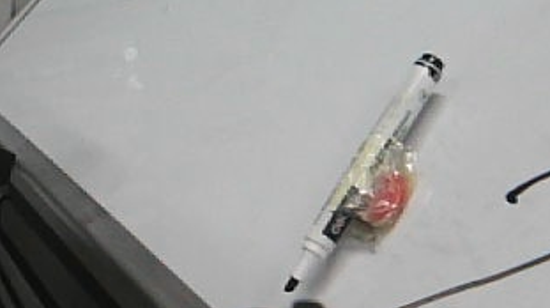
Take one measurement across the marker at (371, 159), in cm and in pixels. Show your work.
Actual size ~ 14.3 cm
Edge pixels: (288, 290), (436, 58)
Size in pixels = sqrt((436 - 288)**2 + (290 - 58)**2) = 275 px
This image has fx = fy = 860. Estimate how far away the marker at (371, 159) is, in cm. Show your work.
Distance from the camera = focal length * actual size / size in pixels = 860 * 14.3 / 275 = 44.7 cm
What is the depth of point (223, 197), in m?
0.515
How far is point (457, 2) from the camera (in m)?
0.488
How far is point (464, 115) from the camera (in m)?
0.432
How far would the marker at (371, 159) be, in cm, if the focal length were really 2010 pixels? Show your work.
Distance from the camera = focal length * actual size / size in pixels = 2010 * 14.3 / 275 = 104.5 cm
